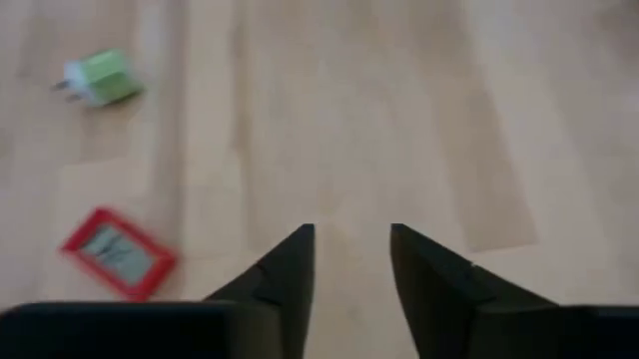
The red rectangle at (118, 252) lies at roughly 7.9 inches from the camera.
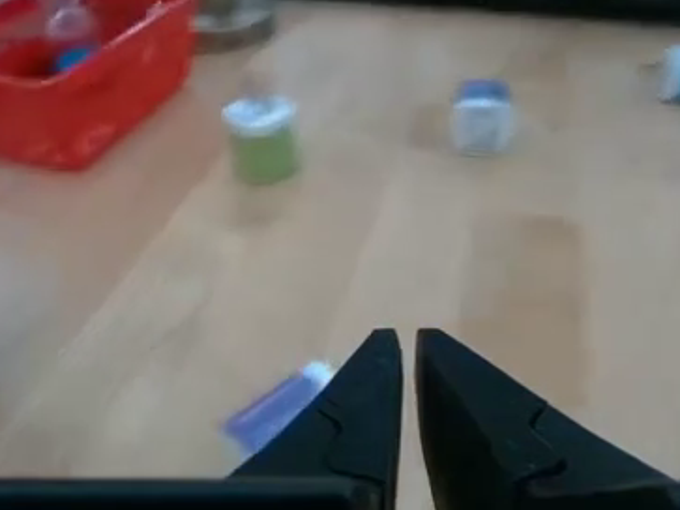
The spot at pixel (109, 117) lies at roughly 13.0 inches from the camera.
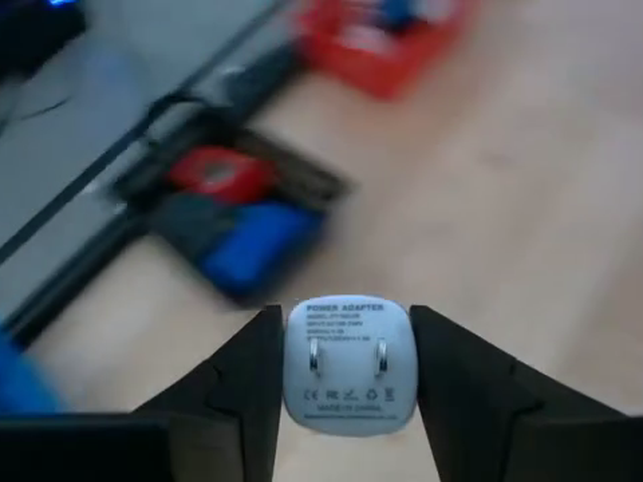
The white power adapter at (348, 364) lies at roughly 3.5 inches from the camera.
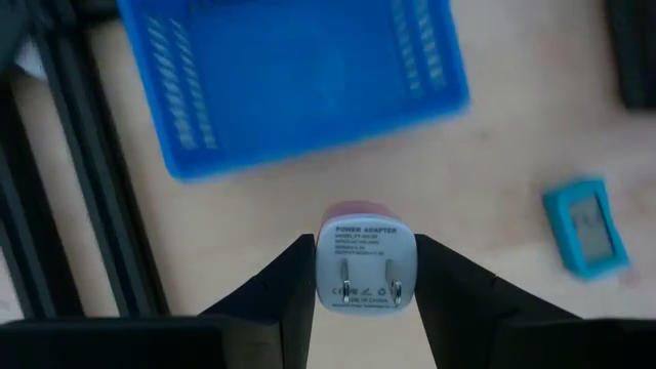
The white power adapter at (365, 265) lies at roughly 3.6 inches from the camera.
